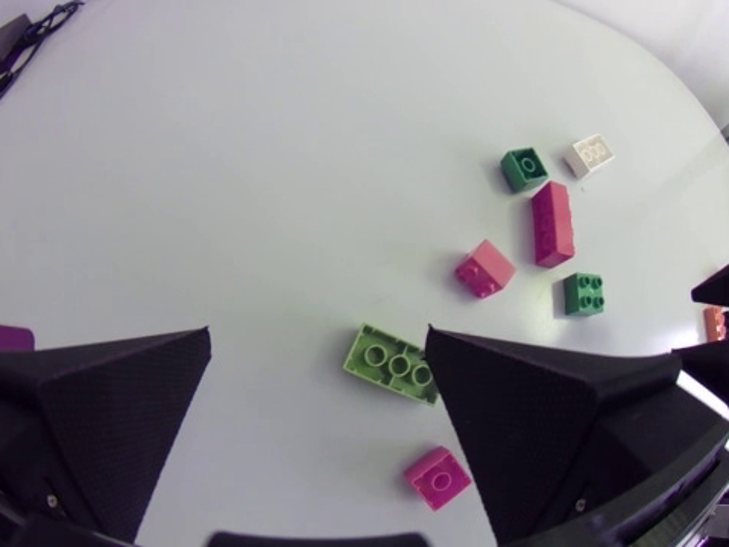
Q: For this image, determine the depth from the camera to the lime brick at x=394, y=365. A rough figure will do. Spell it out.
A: eight inches
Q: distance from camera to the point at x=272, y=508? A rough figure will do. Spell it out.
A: seven inches
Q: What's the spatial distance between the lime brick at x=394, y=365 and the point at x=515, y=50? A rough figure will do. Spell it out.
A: sixteen inches
